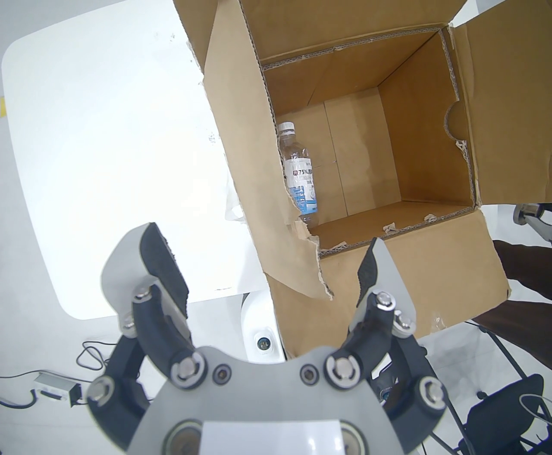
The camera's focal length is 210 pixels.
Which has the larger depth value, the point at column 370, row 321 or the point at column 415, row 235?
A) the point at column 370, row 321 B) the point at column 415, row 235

B)

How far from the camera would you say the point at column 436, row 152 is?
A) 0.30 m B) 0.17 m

A)

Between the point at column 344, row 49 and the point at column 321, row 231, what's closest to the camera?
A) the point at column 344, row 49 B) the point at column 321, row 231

A)

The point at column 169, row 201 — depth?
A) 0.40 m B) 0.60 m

A)

